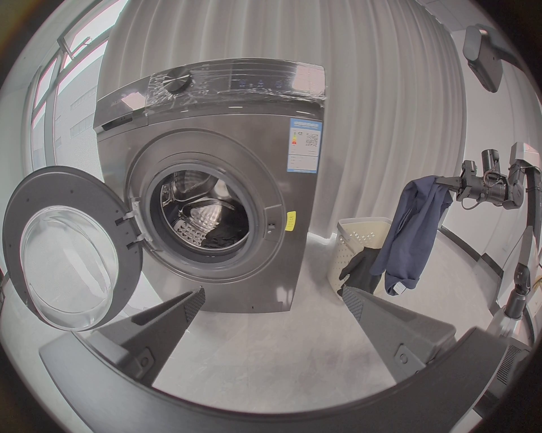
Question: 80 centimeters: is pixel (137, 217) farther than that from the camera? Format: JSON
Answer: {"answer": false}

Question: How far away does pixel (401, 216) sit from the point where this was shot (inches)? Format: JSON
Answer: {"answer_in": 12.1}

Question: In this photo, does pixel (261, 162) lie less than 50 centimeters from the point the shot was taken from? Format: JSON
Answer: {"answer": true}

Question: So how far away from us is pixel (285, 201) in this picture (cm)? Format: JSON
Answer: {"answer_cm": 33.4}

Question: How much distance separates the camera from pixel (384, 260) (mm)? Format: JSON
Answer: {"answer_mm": 366}

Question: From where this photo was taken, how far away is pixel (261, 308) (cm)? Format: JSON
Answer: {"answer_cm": 54.4}

